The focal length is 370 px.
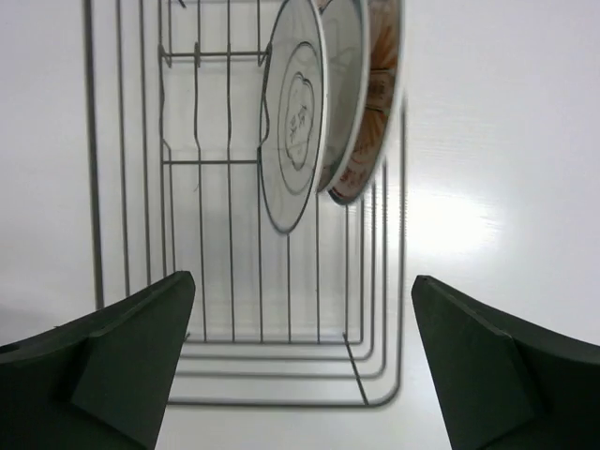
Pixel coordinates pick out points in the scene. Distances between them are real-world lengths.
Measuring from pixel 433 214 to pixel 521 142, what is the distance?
0.121 metres

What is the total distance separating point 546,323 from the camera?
1.316 feet

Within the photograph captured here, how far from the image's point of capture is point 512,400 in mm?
79

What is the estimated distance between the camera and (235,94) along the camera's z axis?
0.393 metres

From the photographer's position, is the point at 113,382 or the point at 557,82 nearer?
the point at 113,382

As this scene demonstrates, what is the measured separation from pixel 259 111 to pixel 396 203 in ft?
0.581

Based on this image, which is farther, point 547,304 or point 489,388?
point 547,304

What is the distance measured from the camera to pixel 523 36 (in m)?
0.383

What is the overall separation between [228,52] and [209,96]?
1.96 inches

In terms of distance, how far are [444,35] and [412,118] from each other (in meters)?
0.093

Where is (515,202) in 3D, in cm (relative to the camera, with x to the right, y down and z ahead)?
(22.4, -2.8, 39.4)

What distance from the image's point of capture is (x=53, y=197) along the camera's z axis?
410 mm

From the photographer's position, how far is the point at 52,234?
1.358 ft

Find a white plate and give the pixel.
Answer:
(345,84)

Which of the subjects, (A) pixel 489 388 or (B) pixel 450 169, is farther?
(B) pixel 450 169

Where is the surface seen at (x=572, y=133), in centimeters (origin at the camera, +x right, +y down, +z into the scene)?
(28.3, -10.2, 38.8)

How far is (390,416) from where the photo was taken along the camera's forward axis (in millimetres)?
414

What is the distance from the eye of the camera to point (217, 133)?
1.302 ft
